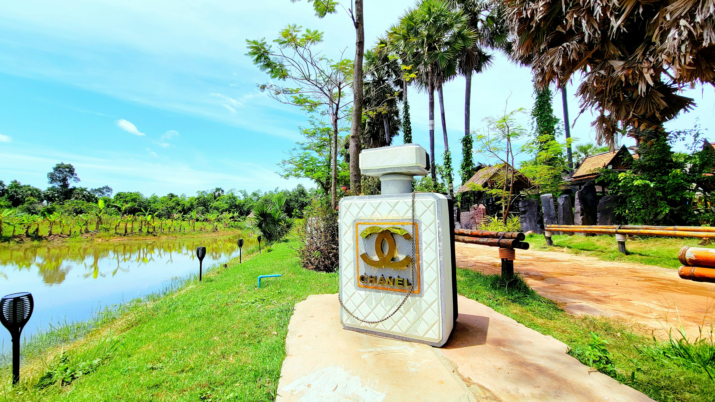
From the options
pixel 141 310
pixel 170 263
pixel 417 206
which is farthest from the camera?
pixel 170 263

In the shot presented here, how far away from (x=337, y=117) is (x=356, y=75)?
3.57 meters

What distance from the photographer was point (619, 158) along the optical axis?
13.8 m

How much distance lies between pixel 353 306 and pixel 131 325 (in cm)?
370

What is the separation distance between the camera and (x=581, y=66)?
8242mm

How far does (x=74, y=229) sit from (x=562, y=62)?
31187mm

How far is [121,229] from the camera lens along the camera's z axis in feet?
79.9

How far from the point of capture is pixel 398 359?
2.29 metres

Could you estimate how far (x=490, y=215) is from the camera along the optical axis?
15.4 metres

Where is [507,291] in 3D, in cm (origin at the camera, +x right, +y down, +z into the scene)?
(233, 141, 451)

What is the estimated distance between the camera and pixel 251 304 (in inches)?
168

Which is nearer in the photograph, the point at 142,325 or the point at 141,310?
the point at 142,325

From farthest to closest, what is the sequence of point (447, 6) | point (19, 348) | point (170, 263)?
point (447, 6), point (170, 263), point (19, 348)

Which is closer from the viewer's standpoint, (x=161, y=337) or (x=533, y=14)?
(x=161, y=337)

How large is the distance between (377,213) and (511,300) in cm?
285

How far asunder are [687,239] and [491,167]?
7.21 metres

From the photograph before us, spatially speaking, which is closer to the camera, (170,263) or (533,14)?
(533,14)

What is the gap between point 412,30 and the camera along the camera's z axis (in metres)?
14.9

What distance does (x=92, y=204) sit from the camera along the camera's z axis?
2794cm

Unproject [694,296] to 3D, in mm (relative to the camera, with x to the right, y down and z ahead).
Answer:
(4977, 1419, 4297)

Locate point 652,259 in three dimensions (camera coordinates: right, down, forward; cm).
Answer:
(697, 139, 688)

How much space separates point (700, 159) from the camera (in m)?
8.46

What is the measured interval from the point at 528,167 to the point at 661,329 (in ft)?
37.2
